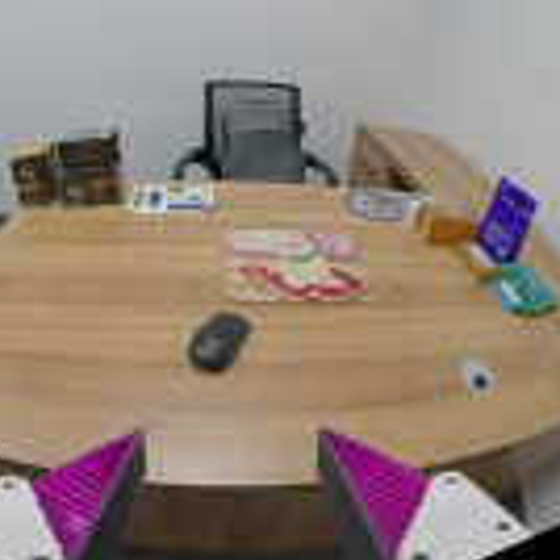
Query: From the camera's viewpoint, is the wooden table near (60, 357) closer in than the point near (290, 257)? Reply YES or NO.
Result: YES
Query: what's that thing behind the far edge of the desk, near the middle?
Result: it's a dark office chair with a mesh back.
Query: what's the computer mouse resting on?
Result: the wooden desk
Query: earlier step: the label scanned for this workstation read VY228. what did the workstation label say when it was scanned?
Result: the scanned label read VY228.
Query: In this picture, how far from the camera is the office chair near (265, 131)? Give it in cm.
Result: about 141.8 cm
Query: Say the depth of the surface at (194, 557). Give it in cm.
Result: about 79.8 cm
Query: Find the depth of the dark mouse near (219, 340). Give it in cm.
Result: about 47.7 cm
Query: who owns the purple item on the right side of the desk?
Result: the photo can't tell me who owns it.
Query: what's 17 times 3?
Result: it's 51
